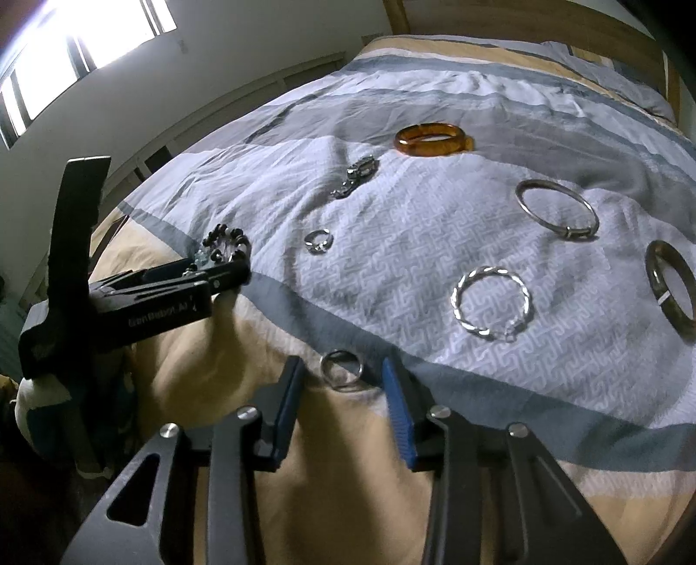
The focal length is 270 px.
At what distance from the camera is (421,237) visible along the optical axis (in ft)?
0.486

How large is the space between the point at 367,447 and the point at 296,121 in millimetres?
462

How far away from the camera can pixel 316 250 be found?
165 millimetres

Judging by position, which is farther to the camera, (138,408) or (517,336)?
(138,408)

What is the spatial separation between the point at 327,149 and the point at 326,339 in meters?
0.219

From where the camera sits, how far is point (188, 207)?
0.894 ft

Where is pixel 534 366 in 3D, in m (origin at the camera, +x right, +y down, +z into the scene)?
(0.079, 0.031, 0.087)

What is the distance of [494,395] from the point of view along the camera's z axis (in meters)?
0.087

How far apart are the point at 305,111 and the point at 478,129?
1.091 feet

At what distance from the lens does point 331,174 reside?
0.221 metres

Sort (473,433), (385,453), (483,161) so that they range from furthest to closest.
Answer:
1. (483,161)
2. (385,453)
3. (473,433)

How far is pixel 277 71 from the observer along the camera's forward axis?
110.8 cm

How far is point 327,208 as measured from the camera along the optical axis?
0.191 meters

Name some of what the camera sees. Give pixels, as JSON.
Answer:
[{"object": "thin silver bangle", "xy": [528, 208]}, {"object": "twisted silver bangle", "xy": [460, 313]}, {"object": "amber bangle", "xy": [430, 150]}, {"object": "dark bangle", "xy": [656, 278]}, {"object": "small silver ring", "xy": [325, 372]}]

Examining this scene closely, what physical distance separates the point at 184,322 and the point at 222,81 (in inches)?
56.64

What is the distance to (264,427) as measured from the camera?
0.238 feet

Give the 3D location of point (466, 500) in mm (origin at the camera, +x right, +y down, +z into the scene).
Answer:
(28, 47, 42)

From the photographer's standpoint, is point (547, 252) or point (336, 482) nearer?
point (336, 482)
